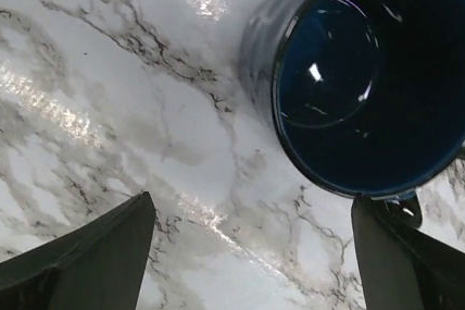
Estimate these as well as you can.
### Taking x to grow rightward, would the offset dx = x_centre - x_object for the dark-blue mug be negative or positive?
negative

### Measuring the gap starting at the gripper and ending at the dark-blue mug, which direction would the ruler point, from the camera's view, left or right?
right

